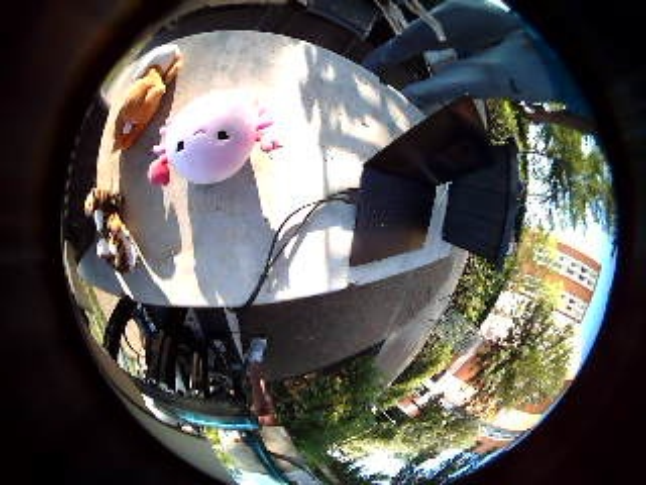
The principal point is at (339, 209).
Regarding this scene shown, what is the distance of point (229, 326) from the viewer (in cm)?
42.5

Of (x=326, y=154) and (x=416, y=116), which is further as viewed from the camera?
(x=416, y=116)

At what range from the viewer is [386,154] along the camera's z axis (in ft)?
0.885

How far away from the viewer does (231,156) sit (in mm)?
146

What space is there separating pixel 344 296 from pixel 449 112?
3.901 feet

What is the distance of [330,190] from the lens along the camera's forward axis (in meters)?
0.303

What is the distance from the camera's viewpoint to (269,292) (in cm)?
29.5

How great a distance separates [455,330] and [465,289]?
1.066 m

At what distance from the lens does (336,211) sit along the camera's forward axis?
325 mm

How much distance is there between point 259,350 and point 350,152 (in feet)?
3.805

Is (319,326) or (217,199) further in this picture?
(319,326)

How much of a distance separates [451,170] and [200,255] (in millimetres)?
613

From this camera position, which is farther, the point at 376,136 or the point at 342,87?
the point at 376,136

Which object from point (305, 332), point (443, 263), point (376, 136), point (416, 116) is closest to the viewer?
point (376, 136)

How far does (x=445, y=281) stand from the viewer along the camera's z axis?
7.573ft

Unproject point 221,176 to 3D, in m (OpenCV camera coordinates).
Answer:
(-0.146, -0.058, 0.157)

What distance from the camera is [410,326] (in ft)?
6.651

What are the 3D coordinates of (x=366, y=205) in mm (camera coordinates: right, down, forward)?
(67, -41, 343)

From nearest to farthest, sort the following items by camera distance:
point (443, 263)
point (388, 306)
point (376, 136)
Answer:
point (376, 136), point (388, 306), point (443, 263)

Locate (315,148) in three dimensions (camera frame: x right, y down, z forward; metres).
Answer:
(-0.040, -0.140, 0.267)

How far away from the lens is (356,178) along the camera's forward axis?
1.075ft

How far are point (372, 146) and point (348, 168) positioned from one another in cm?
9.0

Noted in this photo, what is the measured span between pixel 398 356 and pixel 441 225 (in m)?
3.351
